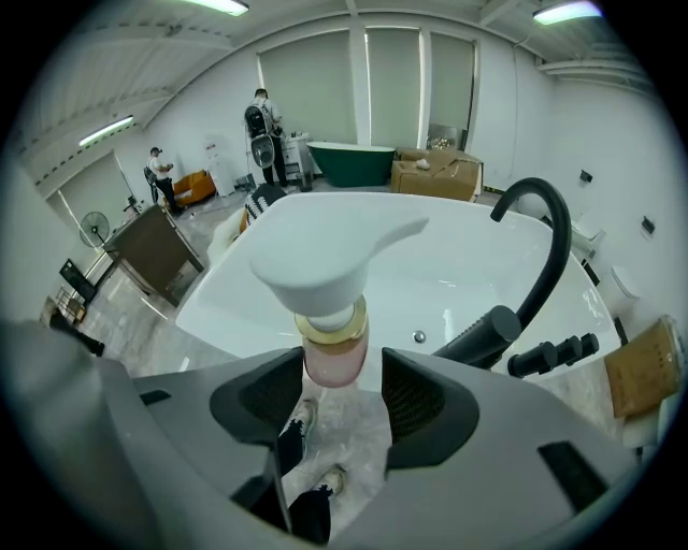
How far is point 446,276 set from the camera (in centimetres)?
75.0

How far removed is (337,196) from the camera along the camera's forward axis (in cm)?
69.8

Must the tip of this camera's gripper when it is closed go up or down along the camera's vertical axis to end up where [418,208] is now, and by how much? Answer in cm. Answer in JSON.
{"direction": "up", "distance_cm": 31.8}

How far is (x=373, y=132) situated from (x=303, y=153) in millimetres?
1146

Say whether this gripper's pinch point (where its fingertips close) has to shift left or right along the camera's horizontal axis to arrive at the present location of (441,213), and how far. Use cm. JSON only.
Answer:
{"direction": "right", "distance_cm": 40.7}

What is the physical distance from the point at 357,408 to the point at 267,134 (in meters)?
2.735

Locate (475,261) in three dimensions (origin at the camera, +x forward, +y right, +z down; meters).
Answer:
(0.676, 0.646, -0.056)

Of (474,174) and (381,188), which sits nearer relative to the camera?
(474,174)

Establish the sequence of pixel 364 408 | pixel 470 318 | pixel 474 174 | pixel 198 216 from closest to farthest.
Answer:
pixel 364 408
pixel 470 318
pixel 474 174
pixel 198 216

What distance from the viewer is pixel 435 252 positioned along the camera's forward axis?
2.234 feet

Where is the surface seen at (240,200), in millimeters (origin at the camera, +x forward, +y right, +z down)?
(2458, -1864, -1293)

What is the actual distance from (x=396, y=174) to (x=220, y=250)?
171.4 centimetres

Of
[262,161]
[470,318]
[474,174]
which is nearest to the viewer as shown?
[470,318]

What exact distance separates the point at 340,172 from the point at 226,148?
2544mm

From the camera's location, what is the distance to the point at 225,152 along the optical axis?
2.357 meters

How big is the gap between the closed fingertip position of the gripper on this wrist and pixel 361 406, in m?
0.656

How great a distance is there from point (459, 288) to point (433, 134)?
263.1cm

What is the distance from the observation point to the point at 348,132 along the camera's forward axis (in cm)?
213.8

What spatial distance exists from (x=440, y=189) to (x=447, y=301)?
44.03 inches

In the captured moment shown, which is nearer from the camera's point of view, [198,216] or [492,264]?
[492,264]

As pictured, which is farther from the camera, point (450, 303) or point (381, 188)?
point (381, 188)

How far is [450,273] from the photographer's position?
0.735m

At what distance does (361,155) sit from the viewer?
1808 millimetres

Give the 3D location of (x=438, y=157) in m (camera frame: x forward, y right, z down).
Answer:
(1.274, 0.918, -1.143)

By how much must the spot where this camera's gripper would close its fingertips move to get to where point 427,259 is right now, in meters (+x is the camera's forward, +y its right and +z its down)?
(0.603, 0.391, -0.116)

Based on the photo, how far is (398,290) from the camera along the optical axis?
795 millimetres

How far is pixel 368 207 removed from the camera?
639 mm
